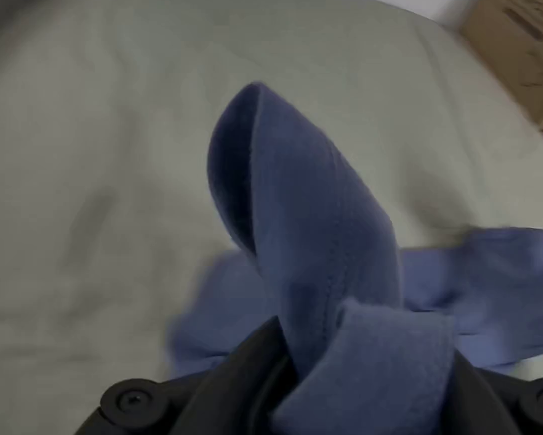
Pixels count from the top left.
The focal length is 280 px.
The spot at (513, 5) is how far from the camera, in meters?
0.506 m
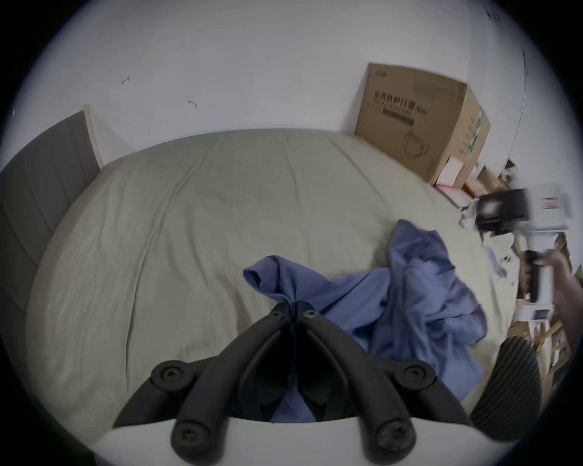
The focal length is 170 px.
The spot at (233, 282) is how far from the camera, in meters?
0.207 m
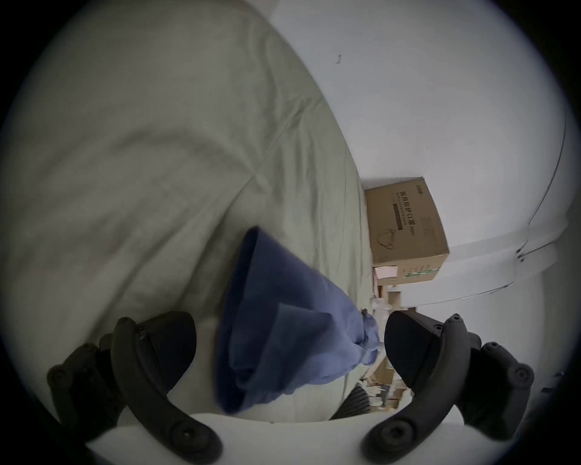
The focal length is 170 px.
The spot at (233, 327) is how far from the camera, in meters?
0.120 m
